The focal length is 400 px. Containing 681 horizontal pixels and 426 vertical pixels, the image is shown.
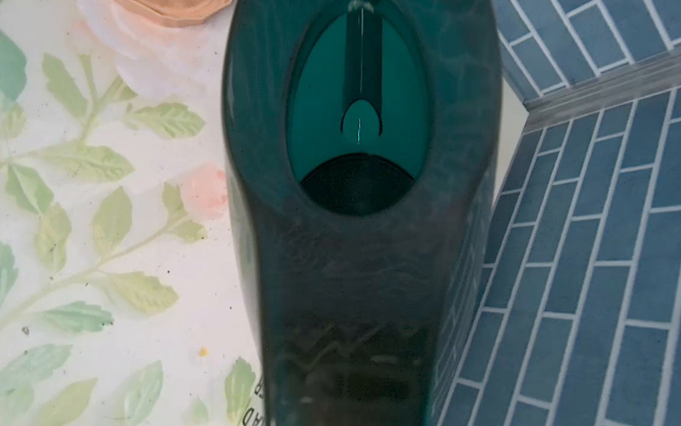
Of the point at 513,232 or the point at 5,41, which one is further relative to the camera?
the point at 513,232

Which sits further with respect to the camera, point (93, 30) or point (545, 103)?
point (545, 103)

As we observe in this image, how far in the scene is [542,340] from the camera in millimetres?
454

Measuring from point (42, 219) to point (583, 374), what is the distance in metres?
0.493

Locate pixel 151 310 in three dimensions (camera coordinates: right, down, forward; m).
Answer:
(-0.153, 0.074, 0.320)

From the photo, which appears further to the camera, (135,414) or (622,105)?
(622,105)

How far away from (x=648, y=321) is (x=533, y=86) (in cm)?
37.8

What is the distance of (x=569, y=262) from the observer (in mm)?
490

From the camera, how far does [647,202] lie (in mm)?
464

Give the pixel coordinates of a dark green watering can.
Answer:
[360, 99]

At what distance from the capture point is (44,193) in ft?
0.945

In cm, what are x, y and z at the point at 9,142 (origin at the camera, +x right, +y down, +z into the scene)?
(-23.5, -4.6, 28.0)

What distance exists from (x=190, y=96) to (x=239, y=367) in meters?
0.227

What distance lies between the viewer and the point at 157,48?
1.117 feet

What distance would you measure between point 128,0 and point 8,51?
3.65 inches

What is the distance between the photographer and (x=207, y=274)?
1.135ft

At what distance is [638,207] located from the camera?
469 mm

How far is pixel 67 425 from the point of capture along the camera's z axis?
0.283m
